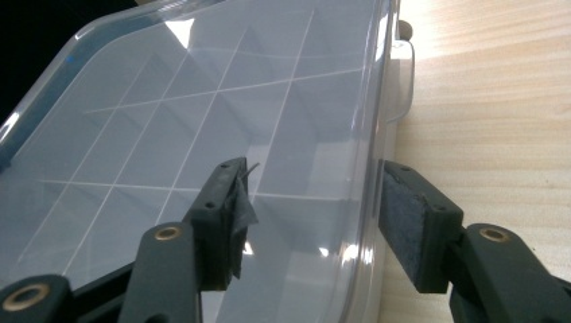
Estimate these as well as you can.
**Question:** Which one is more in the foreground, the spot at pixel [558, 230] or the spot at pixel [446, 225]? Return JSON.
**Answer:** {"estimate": "spot at pixel [446, 225]"}

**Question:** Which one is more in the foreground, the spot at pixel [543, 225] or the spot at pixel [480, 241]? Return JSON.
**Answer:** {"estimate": "spot at pixel [480, 241]"}

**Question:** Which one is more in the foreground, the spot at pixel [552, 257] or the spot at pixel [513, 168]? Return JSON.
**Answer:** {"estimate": "spot at pixel [552, 257]"}

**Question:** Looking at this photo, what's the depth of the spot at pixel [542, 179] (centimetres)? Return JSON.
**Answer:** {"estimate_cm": 15.8}

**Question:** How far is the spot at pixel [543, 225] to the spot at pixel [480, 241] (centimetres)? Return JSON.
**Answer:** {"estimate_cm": 11.9}

